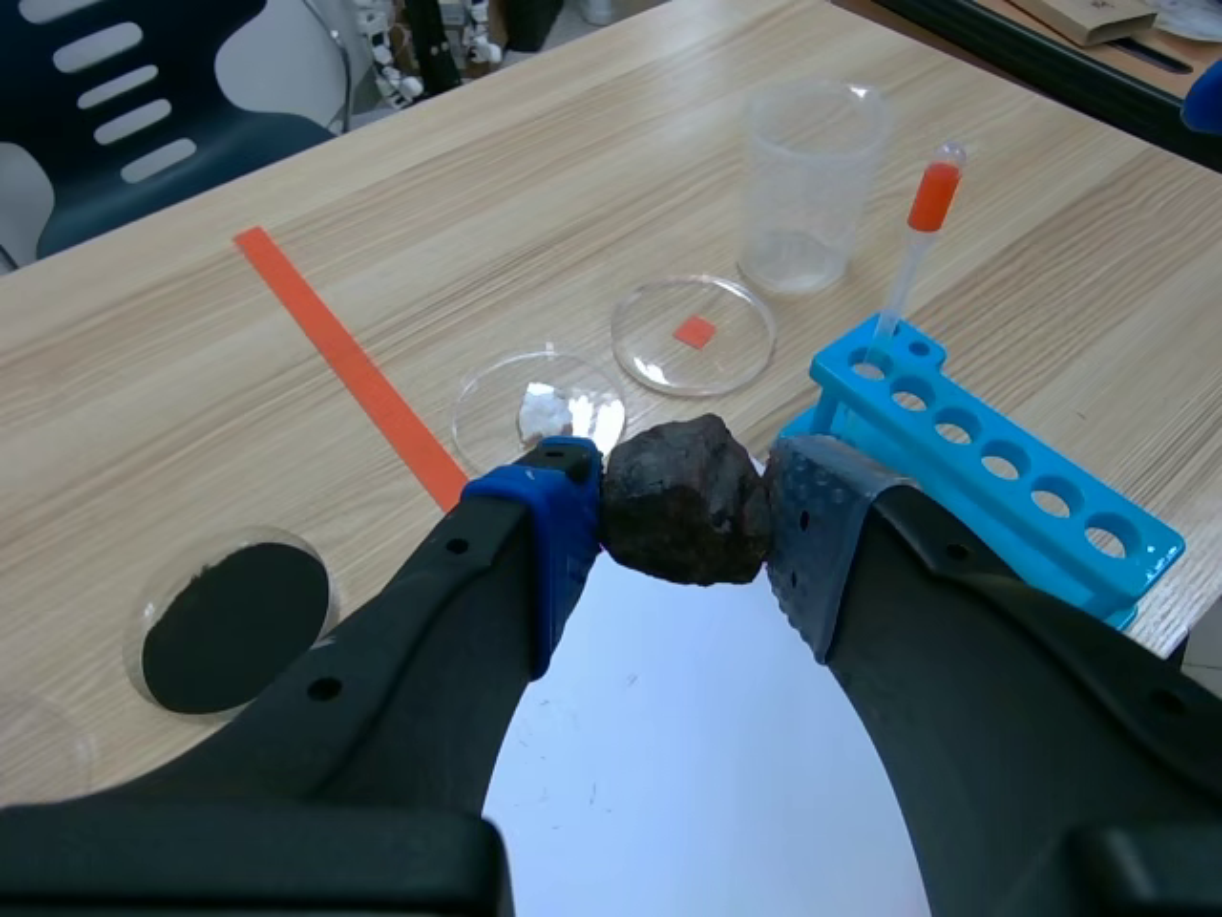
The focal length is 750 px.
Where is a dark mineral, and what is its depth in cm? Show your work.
Pixel: (686, 497)
Edges: (602, 487), (772, 508)
Apparent span = sqrt((772 - 602)^2 + (508 - 487)^2) = 171 px
Real span ≈ 3.2 cm
Distance = focal length * real span / apparent span = 750 * 3.2 / 171 = 14.0 cm
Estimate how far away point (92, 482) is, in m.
0.382
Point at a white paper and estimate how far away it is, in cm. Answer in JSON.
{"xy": [688, 767], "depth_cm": 29.3}
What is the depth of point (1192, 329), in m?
0.422
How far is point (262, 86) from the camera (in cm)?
112.2
